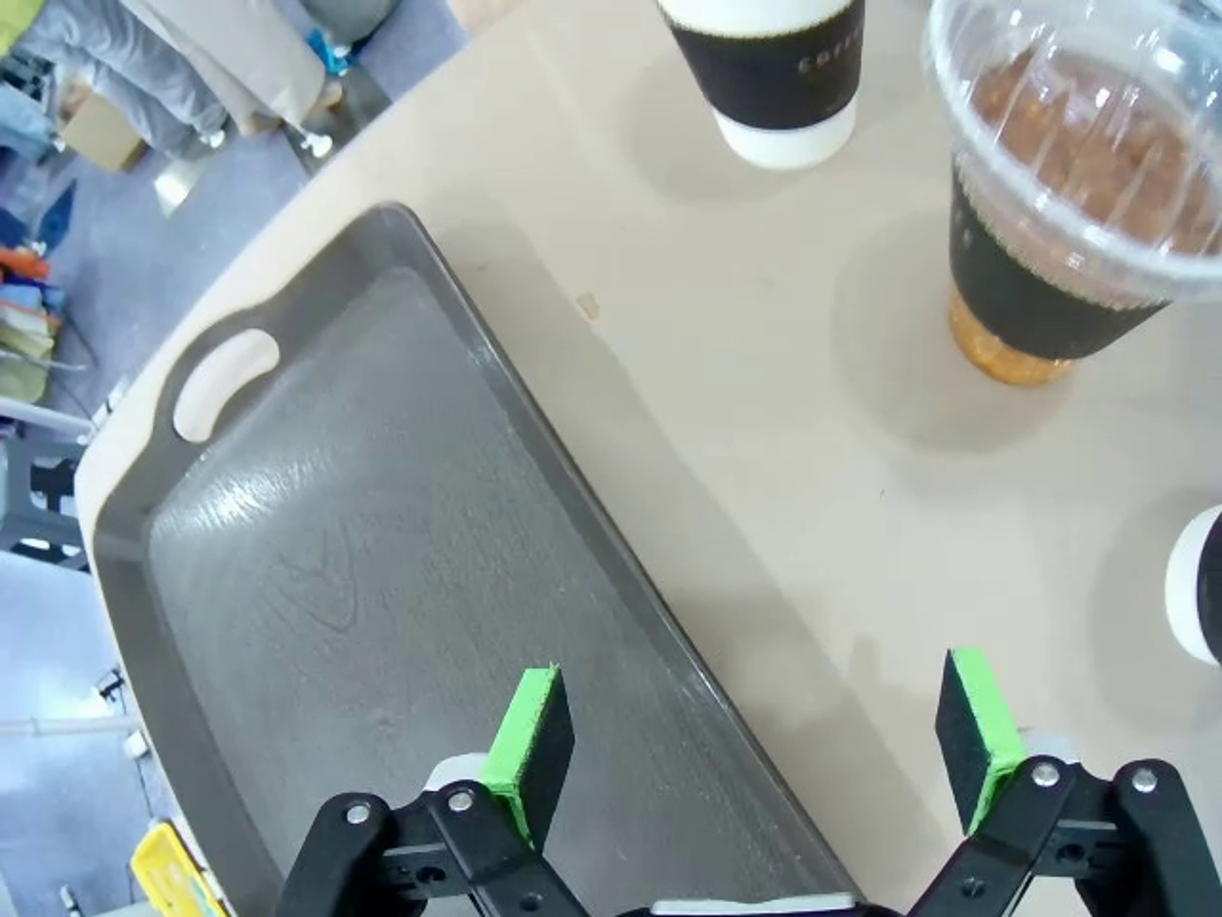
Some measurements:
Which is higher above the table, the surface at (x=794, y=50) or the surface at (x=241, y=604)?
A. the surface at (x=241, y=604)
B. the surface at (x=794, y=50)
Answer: B
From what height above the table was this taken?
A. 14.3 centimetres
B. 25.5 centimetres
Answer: B
